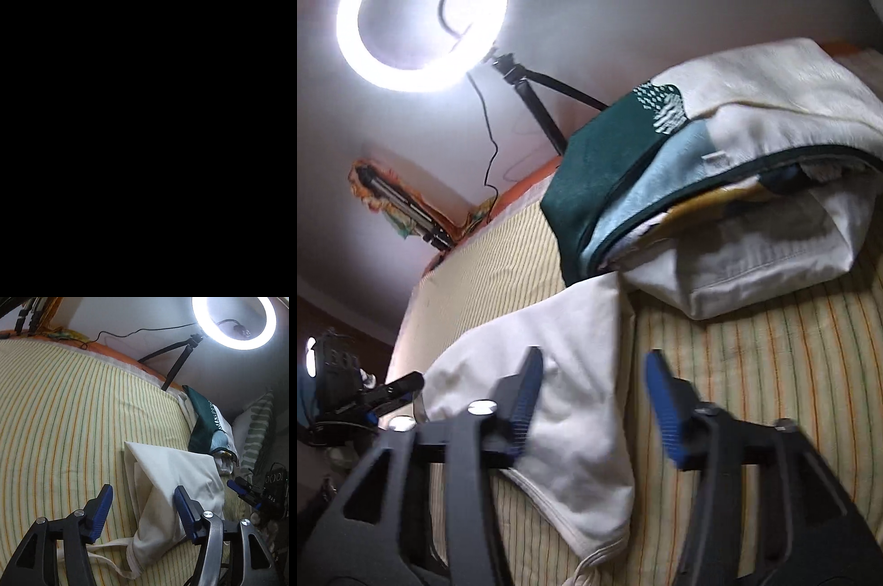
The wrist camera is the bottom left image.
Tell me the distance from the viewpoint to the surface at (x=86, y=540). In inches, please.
Somewhere near 2.2 in.
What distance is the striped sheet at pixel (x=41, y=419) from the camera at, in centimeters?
Roughly 12.6 cm from the viewpoint.
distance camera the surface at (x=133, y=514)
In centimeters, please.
About 14.4 cm.
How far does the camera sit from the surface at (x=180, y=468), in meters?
It's roughly 0.154 m from the lens.
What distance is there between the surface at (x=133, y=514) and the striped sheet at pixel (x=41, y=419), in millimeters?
Around 159 mm.
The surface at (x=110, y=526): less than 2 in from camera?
No.
